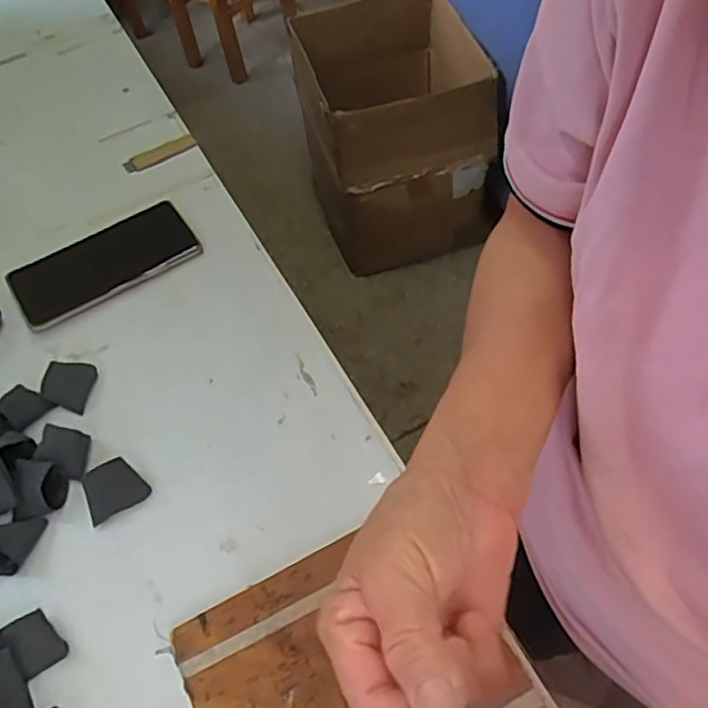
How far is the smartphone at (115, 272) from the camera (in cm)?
59.2
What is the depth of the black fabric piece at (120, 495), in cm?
46.1
